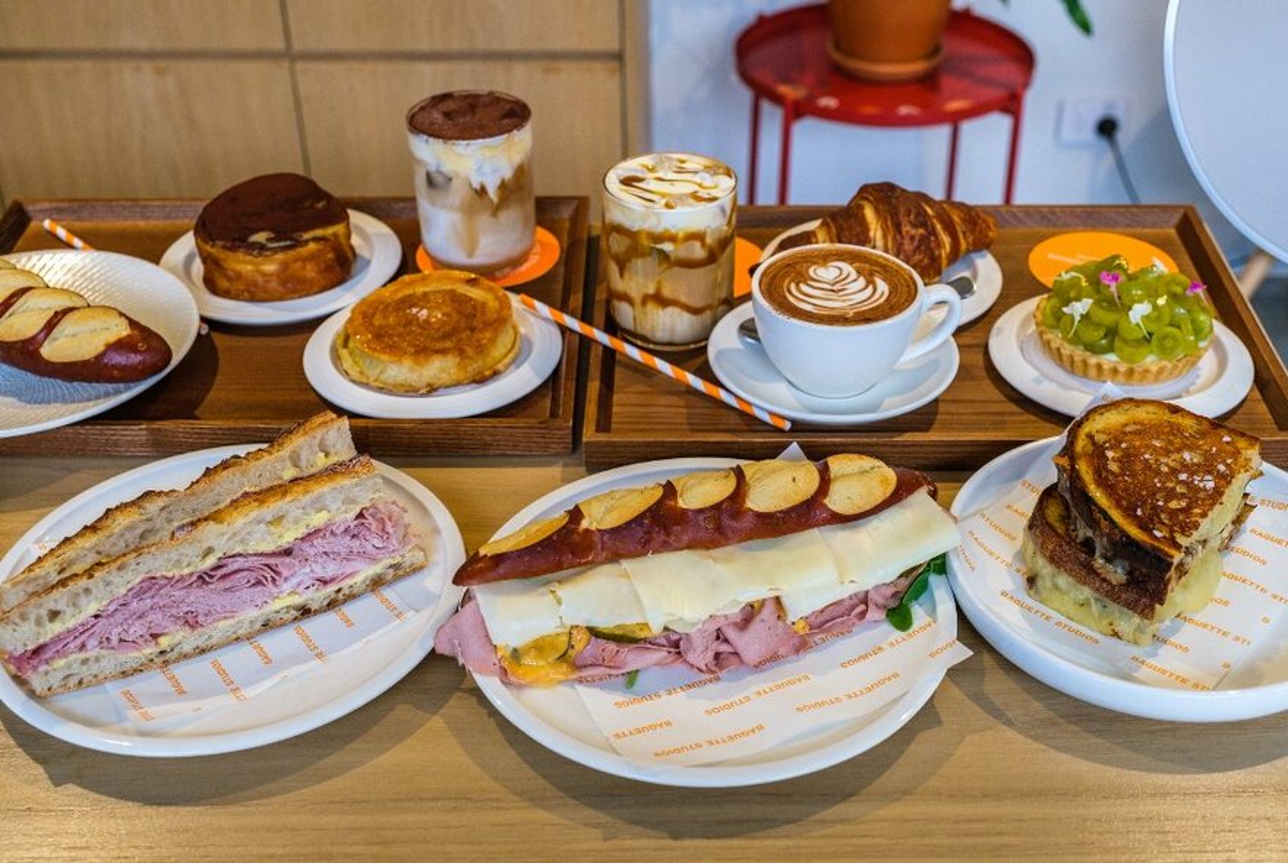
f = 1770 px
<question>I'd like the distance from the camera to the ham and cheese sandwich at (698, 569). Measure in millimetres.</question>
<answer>862 millimetres from the camera.</answer>
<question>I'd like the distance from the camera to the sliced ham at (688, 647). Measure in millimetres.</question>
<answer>874 millimetres from the camera.</answer>
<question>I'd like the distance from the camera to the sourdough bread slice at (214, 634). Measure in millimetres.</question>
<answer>900 millimetres from the camera.</answer>
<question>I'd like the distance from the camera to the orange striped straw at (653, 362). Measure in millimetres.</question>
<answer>1063 millimetres from the camera.</answer>
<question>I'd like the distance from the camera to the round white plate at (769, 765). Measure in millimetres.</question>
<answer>820 millimetres from the camera.</answer>
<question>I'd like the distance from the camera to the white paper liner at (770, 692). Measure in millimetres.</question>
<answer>868 millimetres from the camera.</answer>
